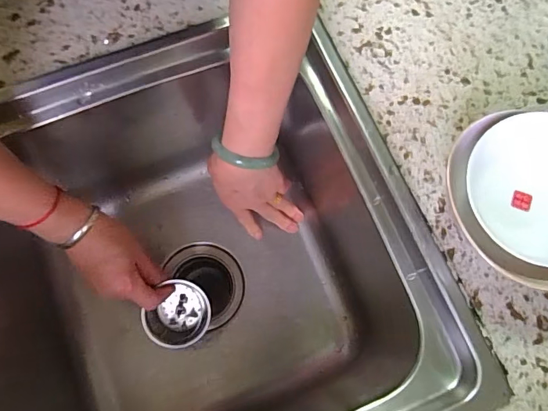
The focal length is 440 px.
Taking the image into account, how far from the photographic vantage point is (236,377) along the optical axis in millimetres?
547

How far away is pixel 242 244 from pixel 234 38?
333mm

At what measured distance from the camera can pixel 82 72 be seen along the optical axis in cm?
40.6

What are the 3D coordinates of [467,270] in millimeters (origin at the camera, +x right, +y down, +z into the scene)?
(159, 54, 360)

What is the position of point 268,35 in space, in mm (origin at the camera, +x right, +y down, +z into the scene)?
(-4, -123, 314)

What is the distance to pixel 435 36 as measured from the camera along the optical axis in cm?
42.0

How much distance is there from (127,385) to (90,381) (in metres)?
0.04

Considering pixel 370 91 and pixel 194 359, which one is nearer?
pixel 370 91

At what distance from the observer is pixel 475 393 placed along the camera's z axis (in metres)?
0.33

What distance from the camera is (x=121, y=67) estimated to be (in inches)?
16.18

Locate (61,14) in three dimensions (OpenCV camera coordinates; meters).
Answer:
(-0.204, -0.184, 0.421)

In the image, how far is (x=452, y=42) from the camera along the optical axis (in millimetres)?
421

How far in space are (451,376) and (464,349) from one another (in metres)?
0.02

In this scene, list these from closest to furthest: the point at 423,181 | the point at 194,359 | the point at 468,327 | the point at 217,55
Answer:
the point at 468,327, the point at 423,181, the point at 217,55, the point at 194,359

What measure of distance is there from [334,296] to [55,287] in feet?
1.11

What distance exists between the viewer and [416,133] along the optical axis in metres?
0.39

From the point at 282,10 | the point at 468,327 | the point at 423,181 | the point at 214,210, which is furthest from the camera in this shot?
the point at 214,210

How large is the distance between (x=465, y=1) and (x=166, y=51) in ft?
0.98

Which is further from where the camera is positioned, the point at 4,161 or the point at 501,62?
the point at 501,62

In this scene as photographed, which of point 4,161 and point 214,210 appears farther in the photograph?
point 214,210

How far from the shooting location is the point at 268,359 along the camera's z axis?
21.80 inches

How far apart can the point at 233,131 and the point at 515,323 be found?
28.3 centimetres

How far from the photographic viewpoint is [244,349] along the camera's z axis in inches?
22.23
